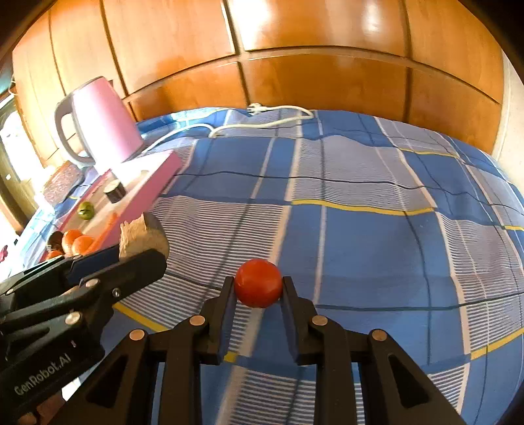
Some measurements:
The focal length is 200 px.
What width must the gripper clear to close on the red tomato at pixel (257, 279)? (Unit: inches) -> Roughly 1 inch.
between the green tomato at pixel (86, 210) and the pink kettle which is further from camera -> The pink kettle is further.
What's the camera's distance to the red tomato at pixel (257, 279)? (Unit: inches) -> 4 inches, roughly.
